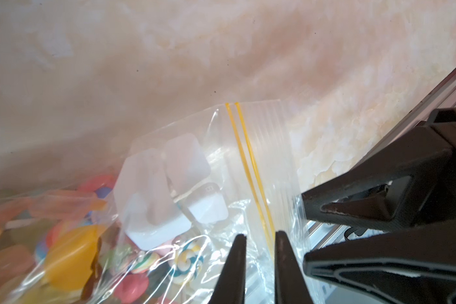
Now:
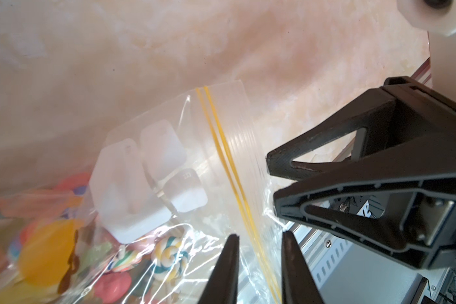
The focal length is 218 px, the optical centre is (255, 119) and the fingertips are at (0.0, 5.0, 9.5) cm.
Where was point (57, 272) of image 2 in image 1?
[81, 276]
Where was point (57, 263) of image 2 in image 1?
[80, 268]
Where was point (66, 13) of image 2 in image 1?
[93, 12]
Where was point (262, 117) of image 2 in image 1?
[283, 122]
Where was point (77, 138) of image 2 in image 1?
[100, 138]
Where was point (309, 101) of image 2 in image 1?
[331, 106]
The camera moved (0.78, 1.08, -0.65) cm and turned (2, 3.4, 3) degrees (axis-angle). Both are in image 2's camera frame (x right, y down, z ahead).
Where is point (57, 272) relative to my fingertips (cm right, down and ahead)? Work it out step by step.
Match in image 1: (81, 276)
Lens distortion: small
Without the rotation = (81, 276) rotated by (-2, -3.4, -3) degrees = (63, 306)
Parallax in y = 306 − 272 = 34 px
Pixels from centre = 306 − 119 = 187 px
Depth = (focal length × move down − pixels from centre × move ahead) / parallax = (218 × 1.08 − 187 × (-0.65)) / 34 = (235.44 − (-121.55)) / 34 = 356.99 / 34 = 10.5 cm
Right of the camera ≈ -9.6 cm
Down from the camera ≈ 6.9 cm
From the fingertips = (right, down, depth) − fingertips = (-9.6, 6.9, 10.5) − (0.0, 5.0, 9.5) = (-9.6, 1.9, 1.0) cm
Would closing now pinch that exact spot? no
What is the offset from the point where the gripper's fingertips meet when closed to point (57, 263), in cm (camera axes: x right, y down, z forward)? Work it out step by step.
Match in image 1: (80, 268)
Lens distortion: small
Without the rotation = (80, 268) rotated by (-2, -3.4, -3) degrees = (62, 298)
Parallax in y = 298 − 263 = 35 px
Pixels from centre = 298 − 119 = 179 px
Depth = (focal length × move down − pixels from centre × move ahead) / parallax = (218 × 1.08 − 179 × (-0.65)) / 35 = (235.44 − (-116.35)) / 35 = 351.79 / 35 = 10.1 cm
Right of the camera ≈ -9.2 cm
Down from the camera ≈ 6.3 cm
From the fingertips = (right, down, depth) − fingertips = (-9.2, 6.3, 10.1) − (0.0, 5.0, 9.5) = (-9.2, 1.3, 0.6) cm
Would closing now pinch that exact spot? no
